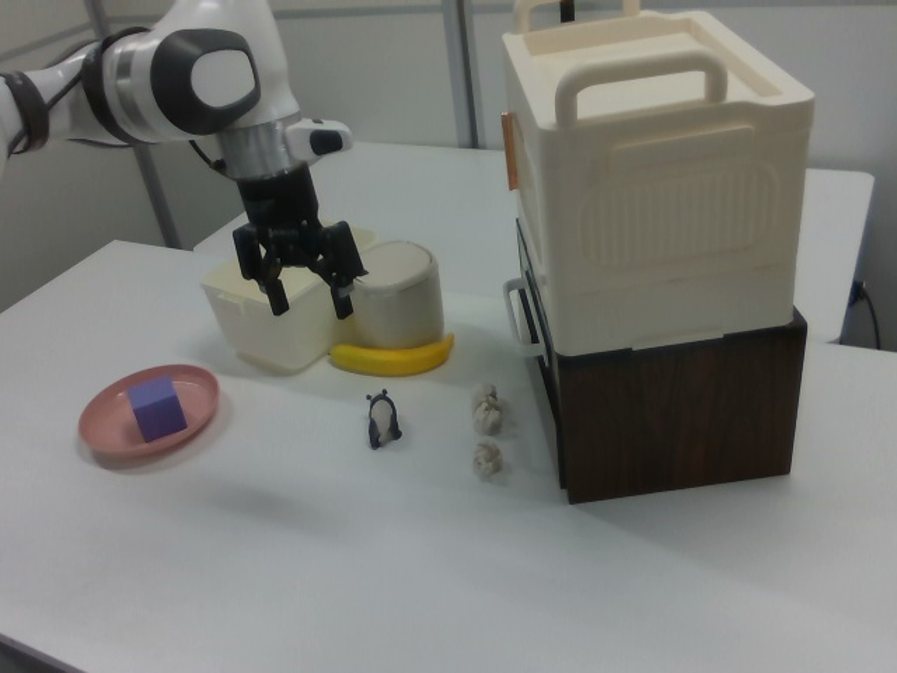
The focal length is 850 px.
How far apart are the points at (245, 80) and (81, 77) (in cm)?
14.5
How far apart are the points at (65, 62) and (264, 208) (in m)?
0.218
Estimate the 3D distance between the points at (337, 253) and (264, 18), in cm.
23.1
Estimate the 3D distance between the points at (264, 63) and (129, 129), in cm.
13.8
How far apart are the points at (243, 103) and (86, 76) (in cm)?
13.8
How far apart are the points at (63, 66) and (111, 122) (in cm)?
6.6
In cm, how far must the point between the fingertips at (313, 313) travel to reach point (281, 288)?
5.1
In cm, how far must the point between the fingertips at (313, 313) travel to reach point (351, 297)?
5.9
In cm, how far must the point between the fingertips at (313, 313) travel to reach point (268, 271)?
6.7
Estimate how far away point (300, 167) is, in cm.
88.3
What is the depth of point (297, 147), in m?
0.837
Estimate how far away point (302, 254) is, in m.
0.885
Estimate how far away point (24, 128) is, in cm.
72.2
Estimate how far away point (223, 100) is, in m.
0.747
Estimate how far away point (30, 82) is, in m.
0.730
